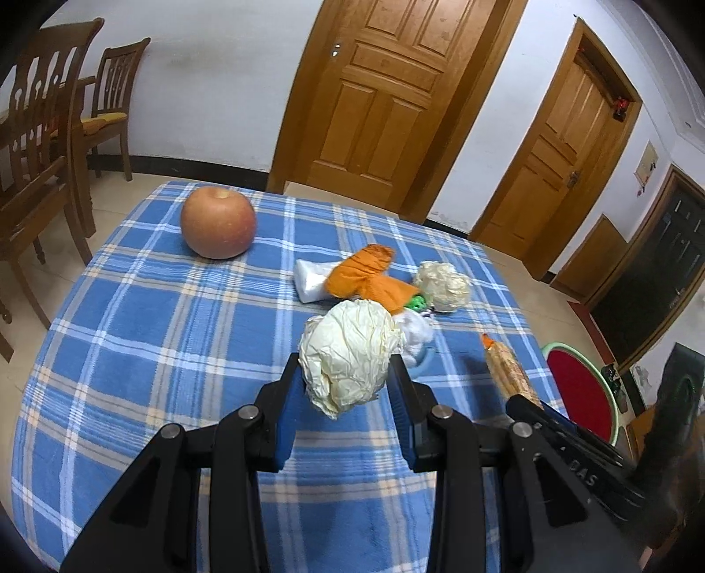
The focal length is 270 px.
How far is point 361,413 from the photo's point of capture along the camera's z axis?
18.0 centimetres

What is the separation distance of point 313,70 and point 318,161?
2.030 feet

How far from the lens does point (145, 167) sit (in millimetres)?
1246

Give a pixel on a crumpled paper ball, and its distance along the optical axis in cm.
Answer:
(348, 357), 10.6 cm

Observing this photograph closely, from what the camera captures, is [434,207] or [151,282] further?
[434,207]

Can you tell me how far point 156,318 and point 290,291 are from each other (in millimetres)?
122

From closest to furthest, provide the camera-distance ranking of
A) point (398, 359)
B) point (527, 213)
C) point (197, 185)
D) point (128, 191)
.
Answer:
point (398, 359) < point (197, 185) < point (128, 191) < point (527, 213)

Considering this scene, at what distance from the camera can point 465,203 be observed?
5.074 feet

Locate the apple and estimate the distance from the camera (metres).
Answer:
(218, 227), 0.207 metres

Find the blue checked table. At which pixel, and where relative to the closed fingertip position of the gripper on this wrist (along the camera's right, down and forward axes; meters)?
(132, 335), offset (-0.165, -0.002, 0.026)

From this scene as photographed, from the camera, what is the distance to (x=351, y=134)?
4.800 ft

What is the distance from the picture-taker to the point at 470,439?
0.061 metres

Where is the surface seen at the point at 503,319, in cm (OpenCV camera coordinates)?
(20.6, 3.7, 31.9)

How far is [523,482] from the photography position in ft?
0.140

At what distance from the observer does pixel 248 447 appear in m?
0.063

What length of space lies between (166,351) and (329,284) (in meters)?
0.139

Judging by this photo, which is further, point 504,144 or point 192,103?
point 504,144

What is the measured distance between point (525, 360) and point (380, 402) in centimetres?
21.3

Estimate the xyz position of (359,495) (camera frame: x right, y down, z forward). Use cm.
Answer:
(0.7, 12.9, 13.6)

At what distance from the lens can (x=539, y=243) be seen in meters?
1.967
